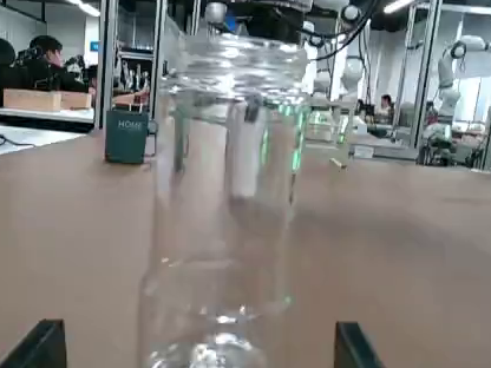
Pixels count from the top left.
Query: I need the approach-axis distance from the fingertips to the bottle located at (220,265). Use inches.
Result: approximately 0.6 inches
